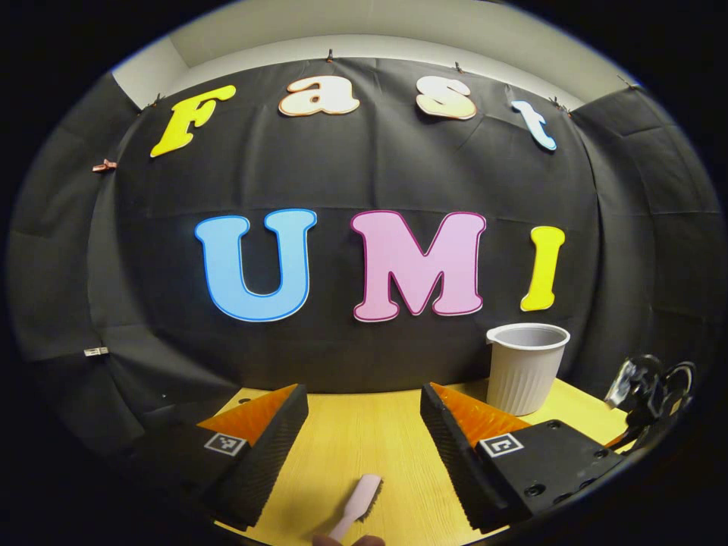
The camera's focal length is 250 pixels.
Input: Judging from the image, how far is point (332, 305) from point (352, 438)? In millimetres, please. A rough figure will do.
Output: about 372 mm
Input: Depth of point (503, 149) from the viewer? In millimetres, please. A rough figure will do.
Output: about 513 mm
Input: Kindly provide the distance between point (551, 190) and point (362, 167). In millimetres, please. A rough figure will do.
Output: about 578 mm
Input: Along the viewing direction, how far away is point (352, 438)? In millimetres, please. A rough figure will do.
Output: about 436 mm
